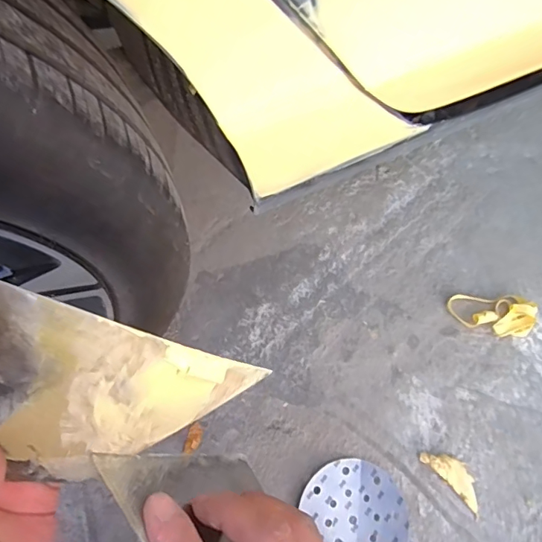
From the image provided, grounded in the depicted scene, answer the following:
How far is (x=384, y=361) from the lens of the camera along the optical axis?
2.272 feet

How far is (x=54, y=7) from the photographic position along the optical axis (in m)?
0.332

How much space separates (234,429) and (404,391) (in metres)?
0.247

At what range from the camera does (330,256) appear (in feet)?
2.495

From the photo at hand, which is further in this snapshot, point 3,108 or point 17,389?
point 3,108

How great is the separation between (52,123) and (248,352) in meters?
0.484

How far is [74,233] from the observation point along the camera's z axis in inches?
13.16

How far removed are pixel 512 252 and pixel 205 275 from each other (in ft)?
1.618

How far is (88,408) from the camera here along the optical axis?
0.204 m

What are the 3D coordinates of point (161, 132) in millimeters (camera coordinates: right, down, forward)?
(-198, -251, 859)

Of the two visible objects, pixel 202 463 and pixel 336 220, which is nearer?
pixel 202 463

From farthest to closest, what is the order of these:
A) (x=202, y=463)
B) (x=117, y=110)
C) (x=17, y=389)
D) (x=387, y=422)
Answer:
(x=387, y=422) > (x=117, y=110) > (x=202, y=463) > (x=17, y=389)

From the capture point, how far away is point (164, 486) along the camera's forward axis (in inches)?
10.18

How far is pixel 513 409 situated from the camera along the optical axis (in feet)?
2.176

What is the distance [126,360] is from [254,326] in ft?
1.725

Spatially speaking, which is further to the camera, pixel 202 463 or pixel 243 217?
pixel 243 217

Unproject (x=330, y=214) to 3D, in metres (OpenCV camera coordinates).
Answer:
(0.099, -0.095, 0.787)

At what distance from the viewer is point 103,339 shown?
0.578ft

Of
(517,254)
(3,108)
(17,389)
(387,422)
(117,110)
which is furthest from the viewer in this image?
(517,254)

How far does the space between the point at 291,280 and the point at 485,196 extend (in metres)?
0.365

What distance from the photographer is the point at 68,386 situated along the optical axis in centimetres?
18.7

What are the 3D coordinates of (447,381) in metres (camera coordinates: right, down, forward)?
(0.252, 0.158, 0.676)

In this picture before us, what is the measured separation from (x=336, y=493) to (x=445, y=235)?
0.431m
